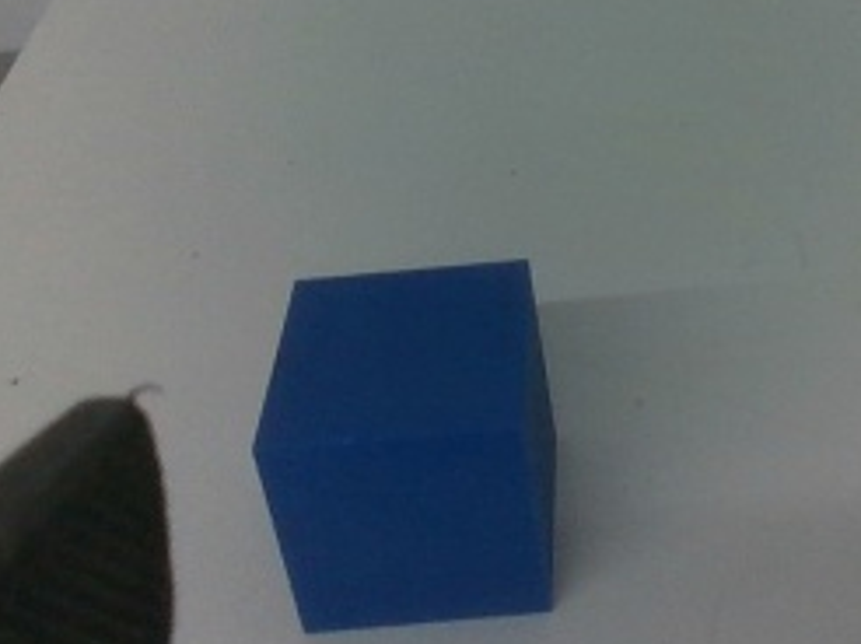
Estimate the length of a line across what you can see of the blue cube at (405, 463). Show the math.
True span: about 6.7 cm
Endpoints: (388, 275), (420, 620)
Span in pixels = sqrt((420 - 388)^2 + (620 - 275)^2) = 346 px
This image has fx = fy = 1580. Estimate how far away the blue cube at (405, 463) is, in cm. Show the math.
Depth = focal length * true span / span in pixels = 1580 * 6.7 / 346 = 30.6 cm
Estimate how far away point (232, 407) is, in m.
0.376
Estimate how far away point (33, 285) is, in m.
0.428
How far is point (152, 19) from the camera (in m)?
0.558
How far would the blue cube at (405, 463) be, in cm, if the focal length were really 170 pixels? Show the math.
Depth = focal length * true span / span in pixels = 170 * 6.7 / 346 = 3.3 cm
